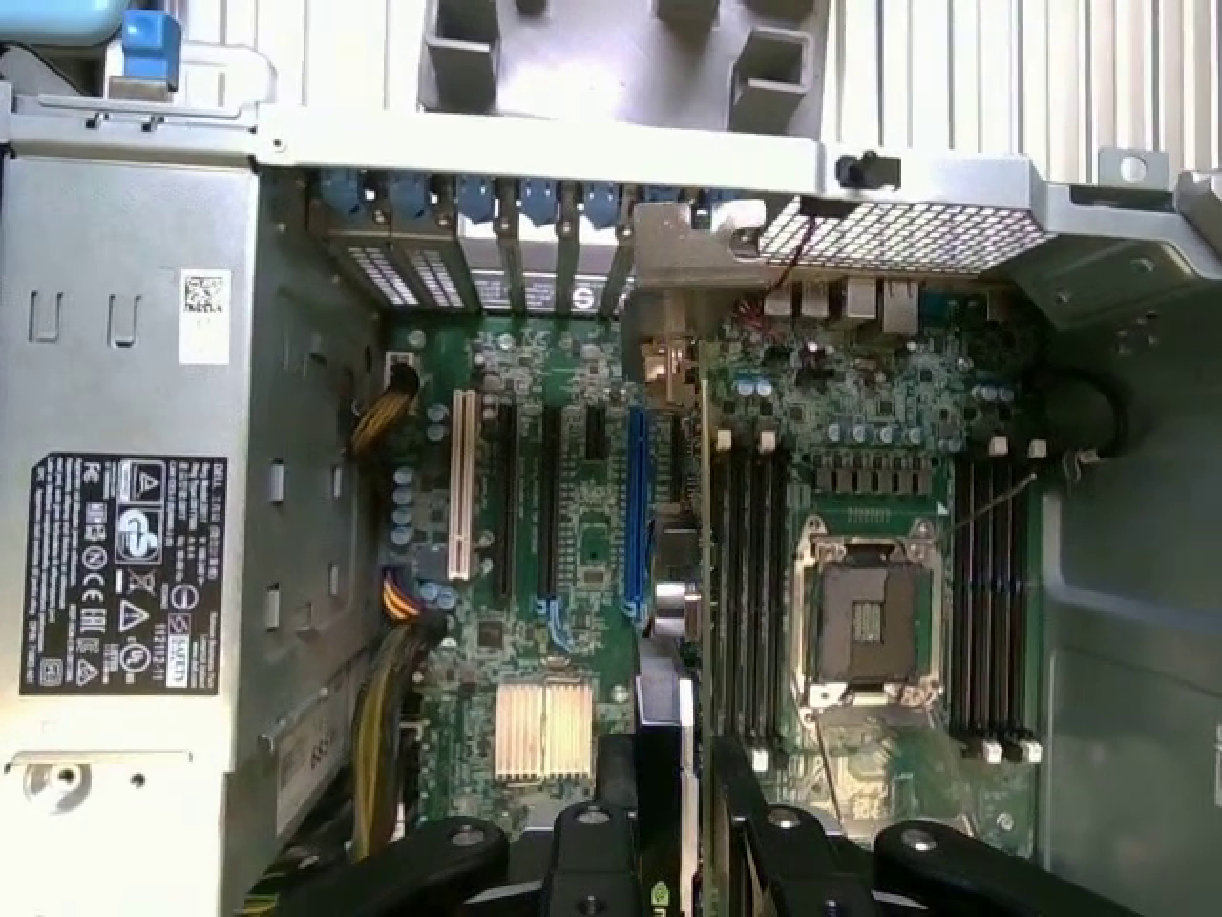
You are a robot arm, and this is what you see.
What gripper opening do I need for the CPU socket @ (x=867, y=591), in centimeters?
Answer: 7.6 centimeters
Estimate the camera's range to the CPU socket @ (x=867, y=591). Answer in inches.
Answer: 14.4 inches
